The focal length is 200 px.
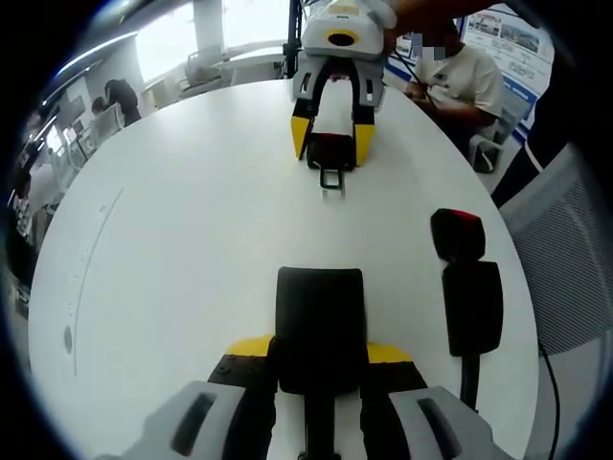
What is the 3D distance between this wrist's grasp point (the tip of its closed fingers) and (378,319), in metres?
0.04

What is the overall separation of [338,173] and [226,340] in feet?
0.61

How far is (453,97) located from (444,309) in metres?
1.03

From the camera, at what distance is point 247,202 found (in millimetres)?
182

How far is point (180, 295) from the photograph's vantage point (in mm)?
134

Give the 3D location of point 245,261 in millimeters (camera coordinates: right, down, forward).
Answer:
(-54, 12, 151)

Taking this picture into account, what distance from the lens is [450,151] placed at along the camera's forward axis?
258 millimetres

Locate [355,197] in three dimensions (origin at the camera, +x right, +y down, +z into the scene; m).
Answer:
(0.039, -0.045, 0.187)

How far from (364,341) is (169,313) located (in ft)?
0.48

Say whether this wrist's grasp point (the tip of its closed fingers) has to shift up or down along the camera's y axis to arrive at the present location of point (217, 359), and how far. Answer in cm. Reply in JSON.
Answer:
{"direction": "down", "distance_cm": 2.1}

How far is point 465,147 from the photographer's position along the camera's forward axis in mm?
661

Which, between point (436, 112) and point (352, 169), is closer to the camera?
point (352, 169)

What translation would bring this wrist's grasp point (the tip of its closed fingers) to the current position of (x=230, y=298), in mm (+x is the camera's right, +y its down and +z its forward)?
(-65, -20, 20)

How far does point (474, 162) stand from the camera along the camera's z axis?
2.188 feet

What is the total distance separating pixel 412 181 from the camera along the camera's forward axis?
20.5 centimetres

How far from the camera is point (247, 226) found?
0.17 meters

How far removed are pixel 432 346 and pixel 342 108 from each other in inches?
14.77

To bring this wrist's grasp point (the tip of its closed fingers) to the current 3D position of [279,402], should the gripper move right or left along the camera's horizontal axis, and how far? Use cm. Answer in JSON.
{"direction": "left", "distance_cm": 2.6}

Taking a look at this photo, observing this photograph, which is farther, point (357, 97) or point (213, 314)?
point (357, 97)

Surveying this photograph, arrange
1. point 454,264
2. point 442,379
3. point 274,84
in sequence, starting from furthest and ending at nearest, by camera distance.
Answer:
point 274,84, point 454,264, point 442,379

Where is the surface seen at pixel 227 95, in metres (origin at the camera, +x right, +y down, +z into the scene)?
(-0.224, -0.384, 0.378)

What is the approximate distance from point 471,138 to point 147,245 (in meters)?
1.08

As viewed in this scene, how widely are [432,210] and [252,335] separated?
0.661 ft

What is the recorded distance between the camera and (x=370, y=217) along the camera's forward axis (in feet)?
0.58

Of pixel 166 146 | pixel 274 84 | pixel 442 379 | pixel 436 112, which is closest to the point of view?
pixel 442 379

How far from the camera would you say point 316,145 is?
0.658 ft
